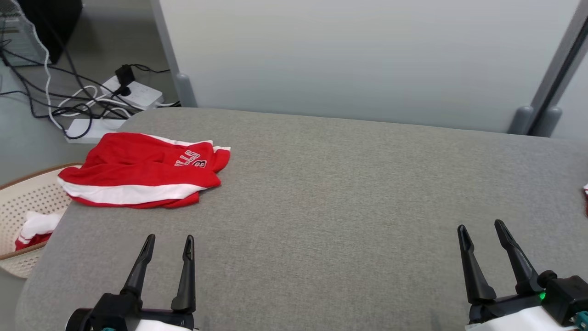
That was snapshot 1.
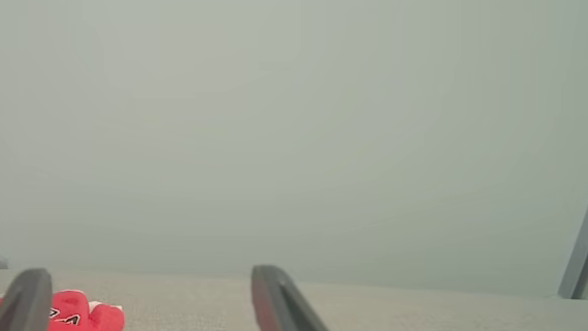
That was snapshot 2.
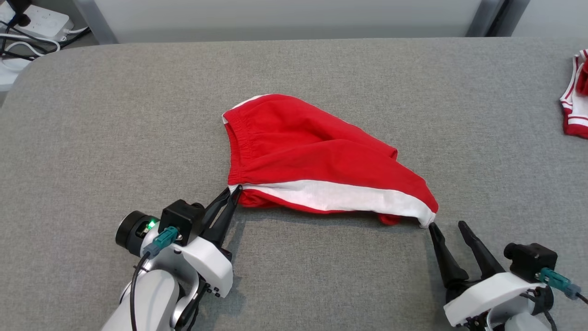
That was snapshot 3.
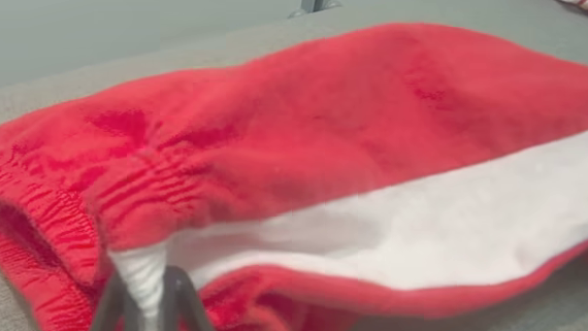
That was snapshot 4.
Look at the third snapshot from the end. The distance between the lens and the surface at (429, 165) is 847 mm.
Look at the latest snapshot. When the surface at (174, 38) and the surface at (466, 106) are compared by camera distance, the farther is the surface at (174, 38).
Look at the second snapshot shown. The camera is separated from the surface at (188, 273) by 819 mm.
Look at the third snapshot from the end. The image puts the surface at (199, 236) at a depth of 811 mm.
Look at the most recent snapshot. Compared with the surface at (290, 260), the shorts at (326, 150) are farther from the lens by 23 mm.
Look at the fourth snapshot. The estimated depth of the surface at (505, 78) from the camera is 185 mm.
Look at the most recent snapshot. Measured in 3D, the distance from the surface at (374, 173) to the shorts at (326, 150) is 16 mm.
